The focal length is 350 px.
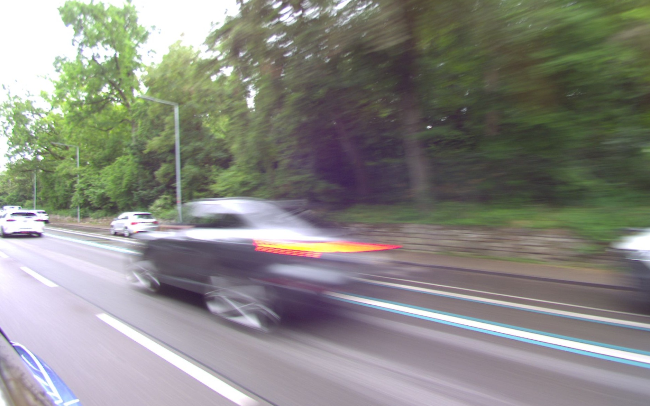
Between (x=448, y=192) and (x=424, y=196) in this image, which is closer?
(x=424, y=196)

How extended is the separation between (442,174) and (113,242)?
15750mm

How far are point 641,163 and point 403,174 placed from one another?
9.10 m

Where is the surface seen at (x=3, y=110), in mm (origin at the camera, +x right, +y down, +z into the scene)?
(-40680, -11361, 42678)

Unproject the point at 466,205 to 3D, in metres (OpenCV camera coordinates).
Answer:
(4.99, 0.10, 12.30)

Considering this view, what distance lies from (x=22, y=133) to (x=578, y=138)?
5185 cm

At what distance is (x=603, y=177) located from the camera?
1064 centimetres

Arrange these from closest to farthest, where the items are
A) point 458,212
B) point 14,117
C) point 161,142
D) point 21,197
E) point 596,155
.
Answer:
point 458,212 < point 596,155 < point 161,142 < point 14,117 < point 21,197

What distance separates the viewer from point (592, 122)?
932 cm

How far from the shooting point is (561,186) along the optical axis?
11421mm

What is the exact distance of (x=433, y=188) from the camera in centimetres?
1246

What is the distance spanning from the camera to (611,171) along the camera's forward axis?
1119 cm

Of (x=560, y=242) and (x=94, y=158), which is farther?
(x=94, y=158)

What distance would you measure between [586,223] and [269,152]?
13.3 m

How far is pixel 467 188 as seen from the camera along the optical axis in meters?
14.1

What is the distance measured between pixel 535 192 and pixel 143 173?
93.4 feet

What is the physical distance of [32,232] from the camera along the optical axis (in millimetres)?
17016

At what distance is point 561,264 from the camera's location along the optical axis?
920 centimetres

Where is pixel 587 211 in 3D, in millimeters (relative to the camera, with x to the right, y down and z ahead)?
(7119, 223, 9538)

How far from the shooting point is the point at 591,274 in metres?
7.93

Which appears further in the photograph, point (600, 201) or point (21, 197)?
point (21, 197)

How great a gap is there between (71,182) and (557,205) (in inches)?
1707

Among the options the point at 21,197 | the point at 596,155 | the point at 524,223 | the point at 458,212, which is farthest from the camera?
the point at 21,197
